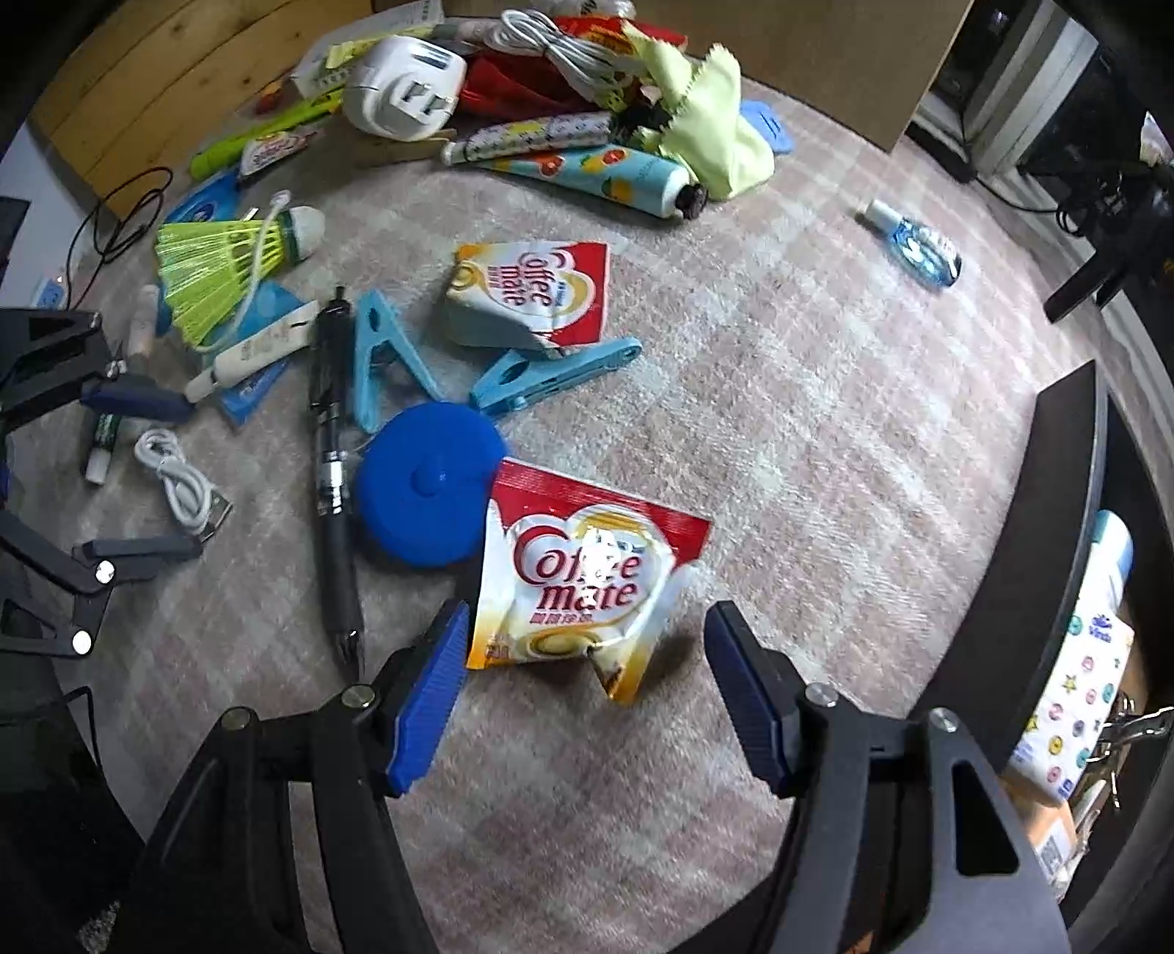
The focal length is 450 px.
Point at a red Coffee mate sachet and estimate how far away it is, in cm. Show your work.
Pixel: (579, 579)
Edge pixels: (482, 560), (668, 619)
Size in the image = sqrt((668 - 482)**2 + (619 - 560)**2) = 195 px
Physical size ~ 5.1 cm
Distance from the camera = focal length * physical size / size in the image = 450 * 5.1 / 195 = 11.8 cm
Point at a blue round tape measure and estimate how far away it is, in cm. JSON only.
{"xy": [430, 495], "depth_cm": 12.3}
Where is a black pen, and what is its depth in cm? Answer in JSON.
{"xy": [330, 456], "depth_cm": 13.0}
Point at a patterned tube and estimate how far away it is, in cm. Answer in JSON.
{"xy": [608, 172], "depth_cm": 14.6}
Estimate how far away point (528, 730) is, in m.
0.121
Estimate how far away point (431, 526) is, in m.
0.121
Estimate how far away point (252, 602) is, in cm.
12.9
